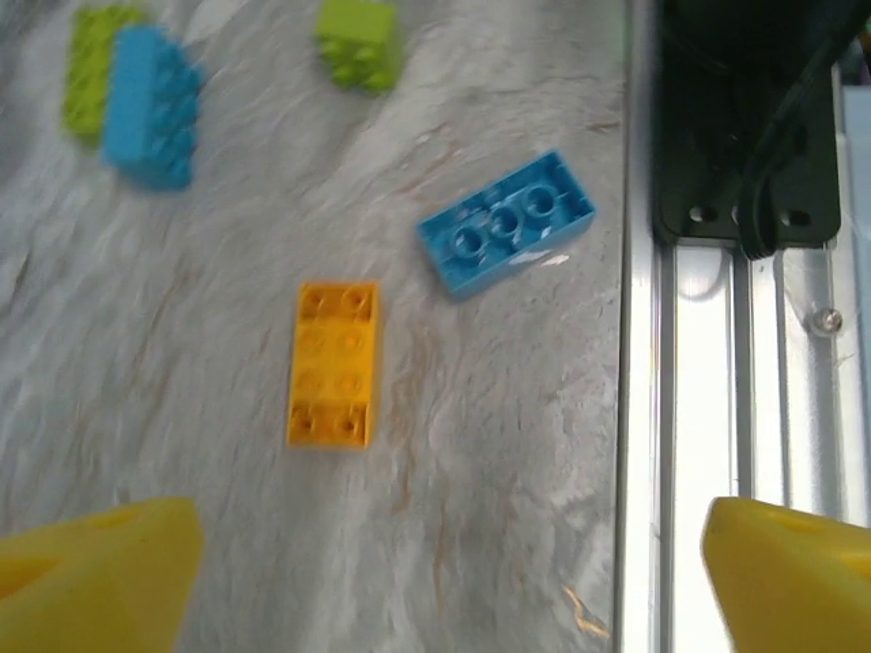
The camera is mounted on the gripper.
Tell me the sideways offset of the metal rail near [735, 408] relative to the end effector. Measure in centimeters. Answer in JSON. Use signs: + is left.
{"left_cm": -11.2}
In the direction the gripper is pointing, how far off is the metal rail near [735, 408]? Measure in centimeters. Answer in JSON.
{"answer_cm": 10.6}
